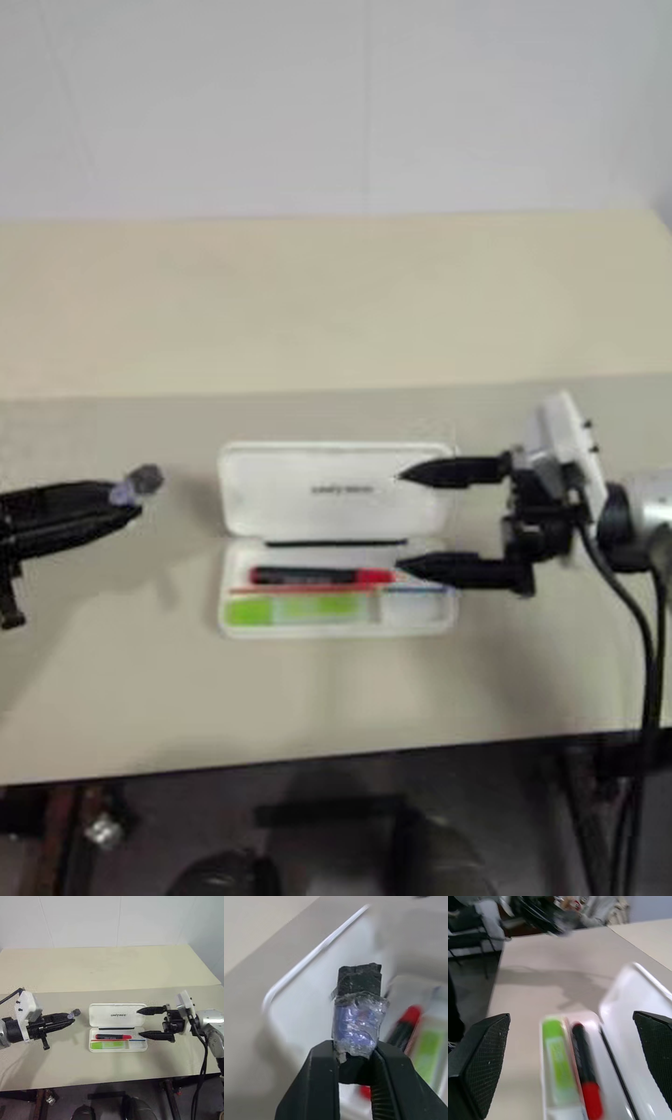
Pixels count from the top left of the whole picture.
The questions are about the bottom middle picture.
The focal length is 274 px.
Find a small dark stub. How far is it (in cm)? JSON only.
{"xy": [356, 1013], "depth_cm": 9.4}
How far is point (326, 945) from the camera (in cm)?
22.4
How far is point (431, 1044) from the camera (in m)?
0.262
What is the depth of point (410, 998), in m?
0.308
